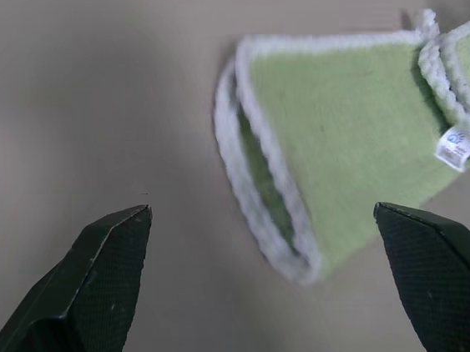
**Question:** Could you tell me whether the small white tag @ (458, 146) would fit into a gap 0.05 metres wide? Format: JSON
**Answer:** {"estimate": true}

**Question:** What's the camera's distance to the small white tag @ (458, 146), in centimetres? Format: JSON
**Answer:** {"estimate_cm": 22.6}

